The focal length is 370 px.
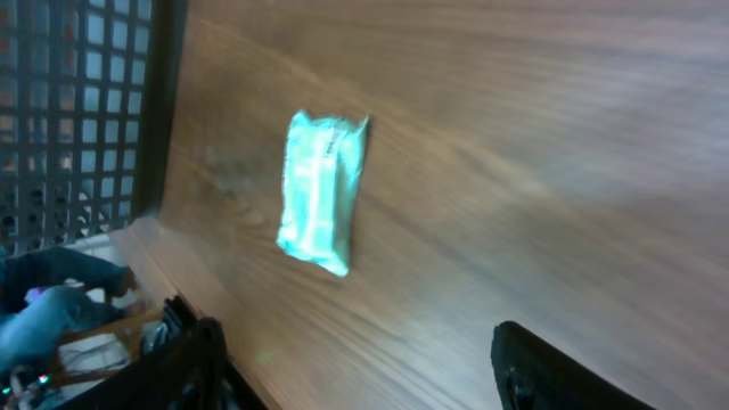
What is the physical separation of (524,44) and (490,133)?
57 millimetres

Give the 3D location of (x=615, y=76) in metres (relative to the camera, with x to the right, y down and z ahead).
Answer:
(0.141, -0.070, 0.202)

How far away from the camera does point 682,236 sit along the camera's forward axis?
19.2 centimetres

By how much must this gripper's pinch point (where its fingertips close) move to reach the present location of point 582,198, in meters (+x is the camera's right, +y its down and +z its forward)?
(0.131, -0.038, 0.123)

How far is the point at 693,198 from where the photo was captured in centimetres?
18.8

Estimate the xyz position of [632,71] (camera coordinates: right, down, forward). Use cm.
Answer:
(14.7, -7.1, 19.7)

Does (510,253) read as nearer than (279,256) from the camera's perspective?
Yes

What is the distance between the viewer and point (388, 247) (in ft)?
0.996

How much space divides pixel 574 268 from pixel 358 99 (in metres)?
0.201

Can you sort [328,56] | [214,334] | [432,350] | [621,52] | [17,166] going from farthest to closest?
[17,166] → [328,56] → [432,350] → [621,52] → [214,334]

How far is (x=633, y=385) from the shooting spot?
21.1 cm

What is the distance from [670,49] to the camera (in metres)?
0.187

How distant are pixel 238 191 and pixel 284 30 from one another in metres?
0.180

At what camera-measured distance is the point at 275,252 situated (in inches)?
15.44

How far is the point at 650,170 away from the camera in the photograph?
19.7 centimetres

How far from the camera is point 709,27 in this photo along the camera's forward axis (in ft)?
0.586

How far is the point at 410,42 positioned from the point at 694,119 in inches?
6.95

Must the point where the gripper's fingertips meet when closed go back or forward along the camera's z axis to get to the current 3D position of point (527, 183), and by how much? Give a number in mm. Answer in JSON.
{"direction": "forward", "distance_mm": 140}

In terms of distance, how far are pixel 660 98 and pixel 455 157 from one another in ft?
0.383

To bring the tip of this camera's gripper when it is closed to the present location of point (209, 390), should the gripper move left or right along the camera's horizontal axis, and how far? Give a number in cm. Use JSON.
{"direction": "left", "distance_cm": 3.6}

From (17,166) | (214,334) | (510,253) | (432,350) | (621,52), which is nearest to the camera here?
(214,334)

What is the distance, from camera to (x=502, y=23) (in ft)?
0.768

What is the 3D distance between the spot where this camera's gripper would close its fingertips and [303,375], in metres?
0.328

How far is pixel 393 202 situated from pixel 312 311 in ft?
0.485

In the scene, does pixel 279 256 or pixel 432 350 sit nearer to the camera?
pixel 432 350

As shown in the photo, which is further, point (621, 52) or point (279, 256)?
point (279, 256)

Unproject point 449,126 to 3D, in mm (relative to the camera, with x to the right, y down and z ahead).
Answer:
(63, -54, 263)
